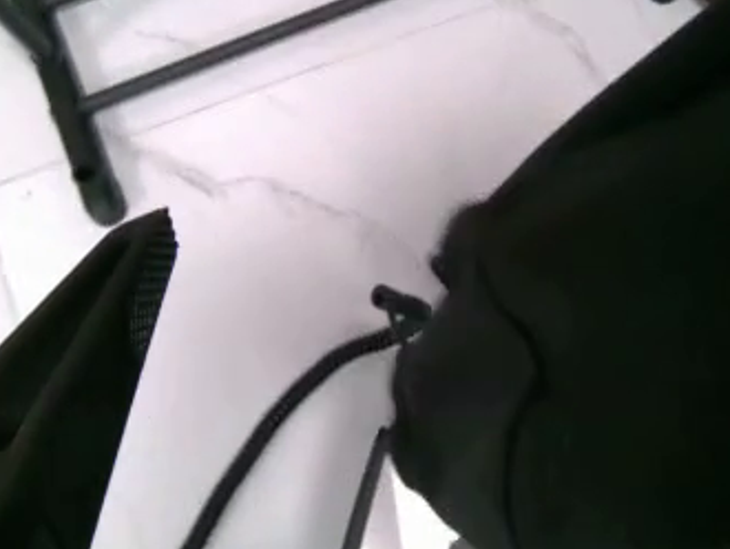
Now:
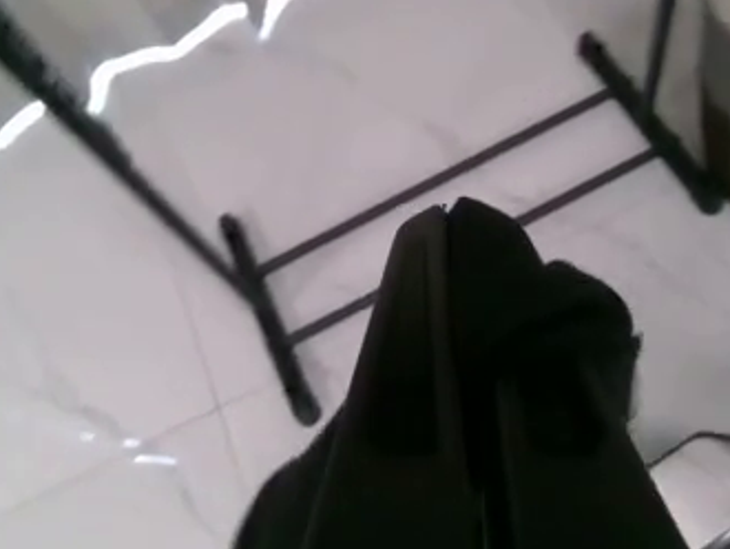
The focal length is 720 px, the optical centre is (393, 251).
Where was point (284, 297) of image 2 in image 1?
[81, 45]
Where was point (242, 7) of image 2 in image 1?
out of view
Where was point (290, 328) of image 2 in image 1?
[89, 89]
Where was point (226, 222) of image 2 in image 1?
out of view
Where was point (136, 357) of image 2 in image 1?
out of view
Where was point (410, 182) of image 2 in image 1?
out of view
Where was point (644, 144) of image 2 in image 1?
out of view
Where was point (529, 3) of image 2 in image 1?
out of view
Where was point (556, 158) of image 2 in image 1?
out of view
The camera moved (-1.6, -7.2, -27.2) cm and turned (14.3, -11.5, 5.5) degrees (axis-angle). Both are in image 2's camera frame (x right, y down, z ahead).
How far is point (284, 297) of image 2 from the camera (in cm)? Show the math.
In image 1: (81, 45)
Lens distortion: small
Corrected for the turn = (81, 45) rotated by (-14.3, 11.5, -5.5) degrees = (240, 258)
Shift in x = 240 − 284 = -44 px
Pixels from centre = 240 − 393 = -153 px
Depth = (focal length × move right − pixels from centre × move ahead) / shift = (720 × (-1.6) − (-153) × (-27.2)) / (-44) = (-1152 − 4161.6) / (-44) = -5313.6 / (-44) = 120.8 cm
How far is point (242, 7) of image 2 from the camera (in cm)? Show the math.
In image 1: out of view, so can't triangulate
Estimated depth ≈ 141.4 cm
